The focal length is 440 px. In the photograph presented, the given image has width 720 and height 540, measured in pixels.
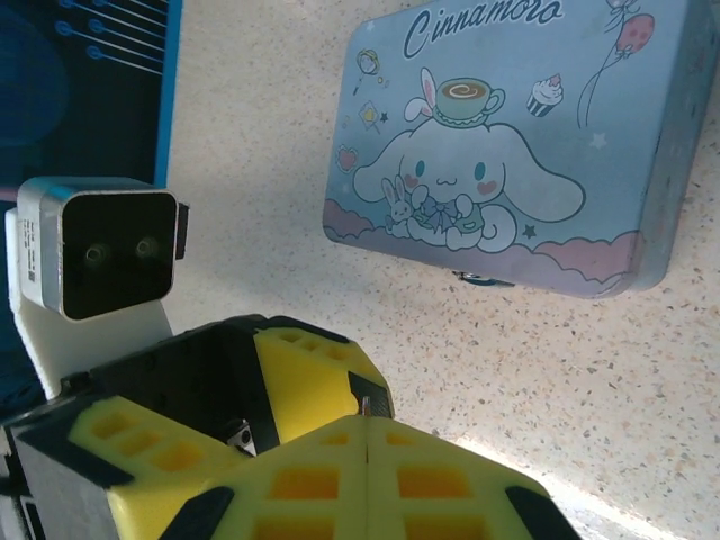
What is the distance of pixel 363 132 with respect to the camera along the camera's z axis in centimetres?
25.2

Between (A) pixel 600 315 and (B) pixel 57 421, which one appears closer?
(B) pixel 57 421

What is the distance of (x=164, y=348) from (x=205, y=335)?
0.061ft

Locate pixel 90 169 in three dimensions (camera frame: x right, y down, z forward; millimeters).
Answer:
(-408, -159, 658)

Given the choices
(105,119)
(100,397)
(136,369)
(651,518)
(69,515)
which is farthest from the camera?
(105,119)

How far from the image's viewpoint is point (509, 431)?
26.4 centimetres

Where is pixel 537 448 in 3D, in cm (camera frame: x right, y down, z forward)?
(10.1, 10.0, 25.1)

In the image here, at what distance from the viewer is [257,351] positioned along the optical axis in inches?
6.95

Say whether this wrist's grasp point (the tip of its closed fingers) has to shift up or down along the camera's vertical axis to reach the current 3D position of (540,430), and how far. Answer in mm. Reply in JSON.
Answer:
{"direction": "down", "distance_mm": 54}

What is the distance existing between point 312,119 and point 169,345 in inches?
11.68

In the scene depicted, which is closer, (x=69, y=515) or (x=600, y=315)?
(x=69, y=515)

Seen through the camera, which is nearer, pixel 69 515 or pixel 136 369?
pixel 69 515

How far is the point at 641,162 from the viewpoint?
152mm

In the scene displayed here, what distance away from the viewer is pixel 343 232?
0.262m

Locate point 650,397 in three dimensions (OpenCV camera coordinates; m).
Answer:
(0.141, 0.060, 0.212)

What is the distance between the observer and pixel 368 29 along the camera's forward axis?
0.249 meters

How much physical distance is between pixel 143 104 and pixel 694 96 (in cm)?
73.4

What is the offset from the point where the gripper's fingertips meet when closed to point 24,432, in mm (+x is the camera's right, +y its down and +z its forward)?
(-85, 5, 15)

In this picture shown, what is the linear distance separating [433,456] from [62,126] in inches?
29.45

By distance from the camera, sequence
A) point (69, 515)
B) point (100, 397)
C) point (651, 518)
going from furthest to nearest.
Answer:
point (651, 518), point (100, 397), point (69, 515)

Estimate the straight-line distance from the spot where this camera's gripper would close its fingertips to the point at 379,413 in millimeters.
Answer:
60

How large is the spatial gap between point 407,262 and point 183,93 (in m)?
0.483

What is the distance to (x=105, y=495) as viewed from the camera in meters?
0.092

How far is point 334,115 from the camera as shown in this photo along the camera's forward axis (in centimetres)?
38.5

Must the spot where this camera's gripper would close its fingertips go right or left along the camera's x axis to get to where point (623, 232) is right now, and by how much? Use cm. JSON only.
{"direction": "right", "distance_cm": 9.2}

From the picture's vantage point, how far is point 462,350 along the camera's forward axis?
28.8 cm

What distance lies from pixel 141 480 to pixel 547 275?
0.153 m
